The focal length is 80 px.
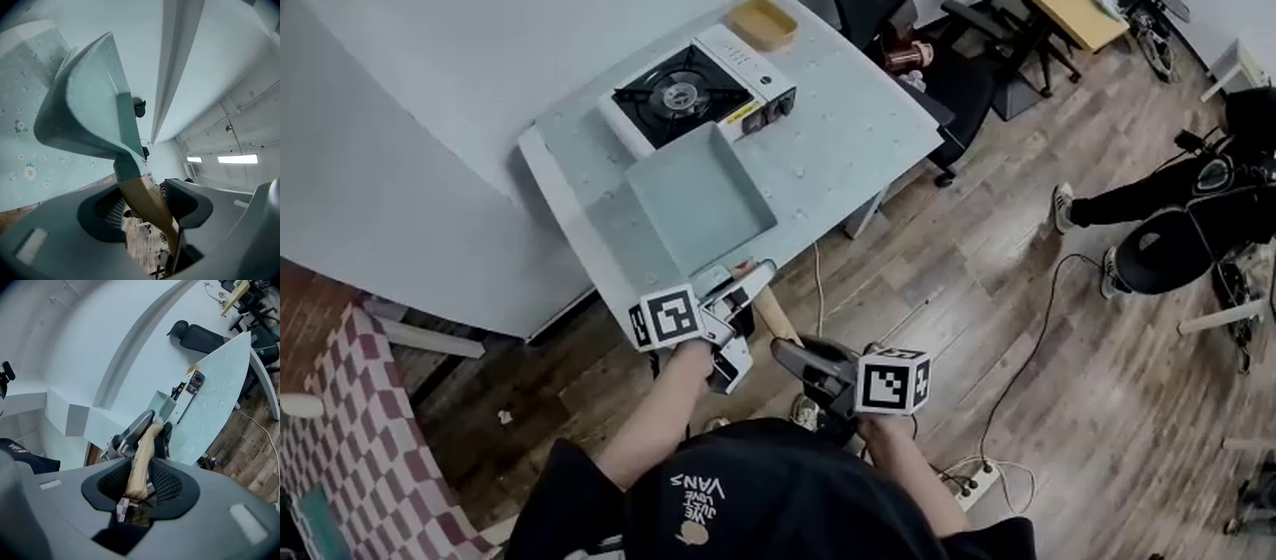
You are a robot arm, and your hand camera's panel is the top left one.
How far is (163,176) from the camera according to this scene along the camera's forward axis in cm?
424.8

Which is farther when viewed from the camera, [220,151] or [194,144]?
[194,144]

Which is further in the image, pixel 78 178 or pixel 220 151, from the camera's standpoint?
pixel 220 151

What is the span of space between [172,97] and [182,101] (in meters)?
0.26

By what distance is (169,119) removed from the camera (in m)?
1.54

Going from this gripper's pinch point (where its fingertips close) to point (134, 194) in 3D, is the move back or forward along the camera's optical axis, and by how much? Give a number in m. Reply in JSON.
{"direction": "back", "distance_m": 0.045}

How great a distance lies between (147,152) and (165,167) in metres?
2.34

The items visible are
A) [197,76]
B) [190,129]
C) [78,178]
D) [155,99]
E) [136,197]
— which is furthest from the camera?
[190,129]

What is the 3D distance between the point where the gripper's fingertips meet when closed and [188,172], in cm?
503.6

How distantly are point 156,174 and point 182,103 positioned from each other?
4.07 metres

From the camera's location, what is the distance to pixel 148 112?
1323 millimetres

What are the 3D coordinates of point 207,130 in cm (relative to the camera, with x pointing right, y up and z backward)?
(233.9, 33.5, -235.1)

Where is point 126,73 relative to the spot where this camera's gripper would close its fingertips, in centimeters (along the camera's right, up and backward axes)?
(-13.5, 60.2, -46.2)

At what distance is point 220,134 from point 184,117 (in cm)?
145.5

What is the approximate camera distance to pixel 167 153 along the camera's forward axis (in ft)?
15.04

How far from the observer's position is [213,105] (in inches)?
63.26

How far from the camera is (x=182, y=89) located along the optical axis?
0.76 m

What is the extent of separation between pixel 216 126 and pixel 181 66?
2477mm

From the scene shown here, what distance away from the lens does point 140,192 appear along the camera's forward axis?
64 mm

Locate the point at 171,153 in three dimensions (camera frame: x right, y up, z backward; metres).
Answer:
(1.828, -0.820, -4.575)

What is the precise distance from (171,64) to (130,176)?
0.93 m

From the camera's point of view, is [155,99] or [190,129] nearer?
[155,99]

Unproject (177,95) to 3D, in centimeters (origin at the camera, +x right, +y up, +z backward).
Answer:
(43.5, 52.7, -84.5)

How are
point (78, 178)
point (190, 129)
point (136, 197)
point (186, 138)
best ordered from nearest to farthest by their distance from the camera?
point (136, 197) < point (78, 178) < point (190, 129) < point (186, 138)

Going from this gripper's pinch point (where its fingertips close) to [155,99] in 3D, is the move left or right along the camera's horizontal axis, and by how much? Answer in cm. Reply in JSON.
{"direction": "right", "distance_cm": 19.7}

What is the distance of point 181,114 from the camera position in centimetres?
151.6

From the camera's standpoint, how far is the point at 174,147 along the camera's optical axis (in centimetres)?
467.6
